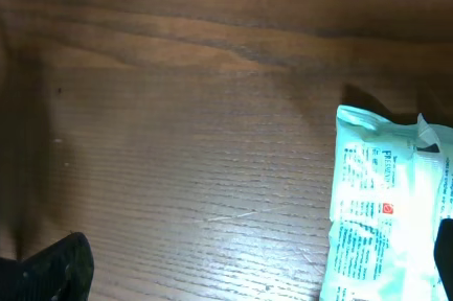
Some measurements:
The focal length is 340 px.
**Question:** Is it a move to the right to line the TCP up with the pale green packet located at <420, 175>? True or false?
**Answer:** true

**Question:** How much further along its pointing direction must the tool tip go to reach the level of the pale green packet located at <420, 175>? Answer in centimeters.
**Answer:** roughly 6.0 centimeters

